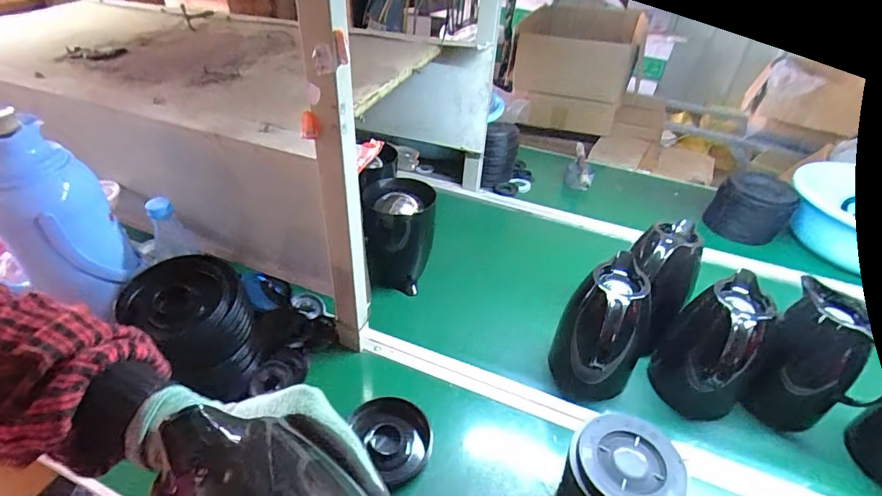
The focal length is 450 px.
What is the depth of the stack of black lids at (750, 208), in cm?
105.0
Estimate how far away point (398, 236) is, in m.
0.79
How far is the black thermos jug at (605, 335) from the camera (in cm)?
67.3
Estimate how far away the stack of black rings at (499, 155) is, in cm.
109.2
